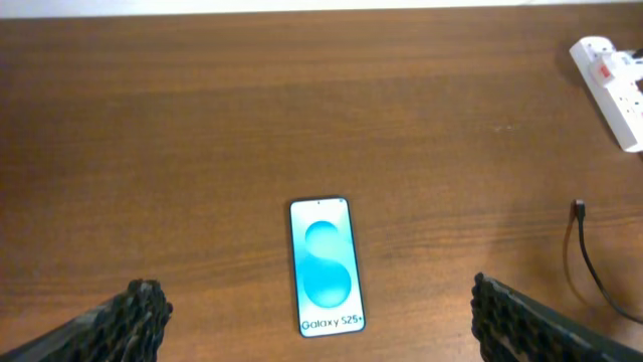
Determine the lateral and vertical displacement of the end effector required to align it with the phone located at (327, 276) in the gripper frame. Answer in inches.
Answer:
0.3 inches right and 7.9 inches down.
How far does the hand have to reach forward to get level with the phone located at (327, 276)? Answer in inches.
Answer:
About 9.1 inches.
